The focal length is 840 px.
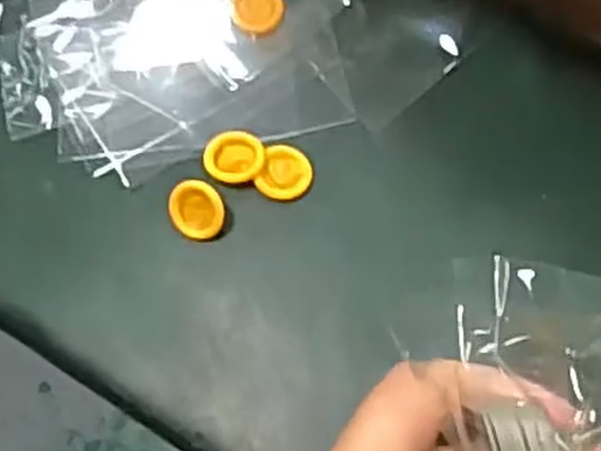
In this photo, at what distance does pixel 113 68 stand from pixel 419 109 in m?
0.114

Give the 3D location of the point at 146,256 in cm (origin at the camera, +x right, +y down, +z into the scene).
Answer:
(-5.3, 1.1, 30.2)

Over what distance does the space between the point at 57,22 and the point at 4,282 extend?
9.8 cm

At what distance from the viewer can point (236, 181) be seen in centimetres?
30.1

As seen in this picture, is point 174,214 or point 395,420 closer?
point 395,420

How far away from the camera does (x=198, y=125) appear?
31.0 cm

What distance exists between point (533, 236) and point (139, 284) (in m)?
0.139

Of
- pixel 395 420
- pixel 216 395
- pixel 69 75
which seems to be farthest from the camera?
pixel 69 75

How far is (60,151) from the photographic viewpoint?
0.314m

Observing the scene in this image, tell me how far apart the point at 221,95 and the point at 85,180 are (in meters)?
0.057

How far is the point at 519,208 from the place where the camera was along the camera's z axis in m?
0.293

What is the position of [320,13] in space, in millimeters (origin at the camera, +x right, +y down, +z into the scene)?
(8, -81, 320)

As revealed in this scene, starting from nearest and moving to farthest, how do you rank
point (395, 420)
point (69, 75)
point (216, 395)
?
point (395, 420) < point (216, 395) < point (69, 75)

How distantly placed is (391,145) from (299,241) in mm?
48

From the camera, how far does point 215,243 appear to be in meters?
0.300

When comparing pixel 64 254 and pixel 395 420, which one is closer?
pixel 395 420

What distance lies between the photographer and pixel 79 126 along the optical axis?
311 mm

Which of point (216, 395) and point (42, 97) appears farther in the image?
point (42, 97)

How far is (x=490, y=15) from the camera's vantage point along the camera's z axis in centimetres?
31.1

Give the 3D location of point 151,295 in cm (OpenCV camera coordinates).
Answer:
(-5.1, 2.4, 29.8)

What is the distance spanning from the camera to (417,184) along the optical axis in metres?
0.299

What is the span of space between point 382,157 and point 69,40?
124mm

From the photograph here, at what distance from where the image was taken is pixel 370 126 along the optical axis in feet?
1.002
